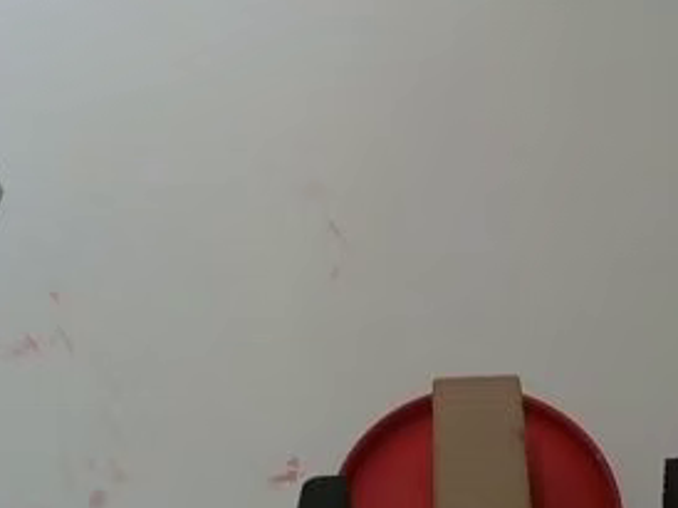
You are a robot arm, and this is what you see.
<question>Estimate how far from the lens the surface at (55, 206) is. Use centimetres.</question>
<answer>Roughly 30.1 cm</answer>
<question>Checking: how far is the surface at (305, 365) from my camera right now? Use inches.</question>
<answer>Roughly 10.1 in</answer>
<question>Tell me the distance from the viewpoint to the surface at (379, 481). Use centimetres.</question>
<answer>Roughly 22.2 cm</answer>
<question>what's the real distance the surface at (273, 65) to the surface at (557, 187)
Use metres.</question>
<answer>Roughly 0.106 m</answer>
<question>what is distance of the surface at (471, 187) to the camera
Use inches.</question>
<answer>Roughly 11.3 in</answer>
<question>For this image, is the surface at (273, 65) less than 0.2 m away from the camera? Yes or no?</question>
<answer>No</answer>
